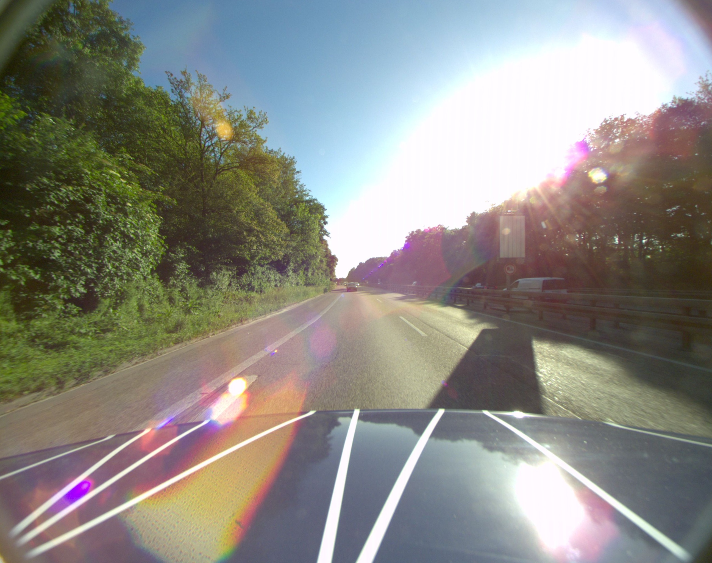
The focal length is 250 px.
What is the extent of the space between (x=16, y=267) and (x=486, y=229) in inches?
1783

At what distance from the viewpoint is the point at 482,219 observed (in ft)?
160

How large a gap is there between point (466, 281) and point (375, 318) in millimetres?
39095

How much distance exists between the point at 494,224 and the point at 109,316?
43.9 m

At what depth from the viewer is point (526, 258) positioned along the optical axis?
1197 centimetres

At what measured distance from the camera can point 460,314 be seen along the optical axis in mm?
11690

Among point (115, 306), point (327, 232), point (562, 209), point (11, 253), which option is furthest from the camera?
point (327, 232)

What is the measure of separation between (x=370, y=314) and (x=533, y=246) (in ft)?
84.5

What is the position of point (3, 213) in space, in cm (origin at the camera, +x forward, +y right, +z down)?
(583, -825, -165)

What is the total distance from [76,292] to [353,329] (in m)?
8.20

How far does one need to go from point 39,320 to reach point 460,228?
7062 cm

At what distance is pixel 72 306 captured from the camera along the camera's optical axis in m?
7.64

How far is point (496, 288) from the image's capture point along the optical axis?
26.9 metres

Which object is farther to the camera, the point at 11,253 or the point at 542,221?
the point at 542,221

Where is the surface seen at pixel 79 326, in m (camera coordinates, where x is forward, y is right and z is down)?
(6.31, -7.01, 1.07)

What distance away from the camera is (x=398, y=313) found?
1314 cm

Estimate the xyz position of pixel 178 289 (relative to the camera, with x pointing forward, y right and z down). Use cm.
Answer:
(1185, -851, 22)

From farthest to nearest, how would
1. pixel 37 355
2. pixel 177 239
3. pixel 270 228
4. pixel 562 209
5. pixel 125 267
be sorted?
1. pixel 562 209
2. pixel 270 228
3. pixel 177 239
4. pixel 125 267
5. pixel 37 355

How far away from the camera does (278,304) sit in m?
16.9

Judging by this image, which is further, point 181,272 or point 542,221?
point 542,221

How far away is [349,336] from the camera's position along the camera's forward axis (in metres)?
7.88

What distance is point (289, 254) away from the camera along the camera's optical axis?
94.2 ft
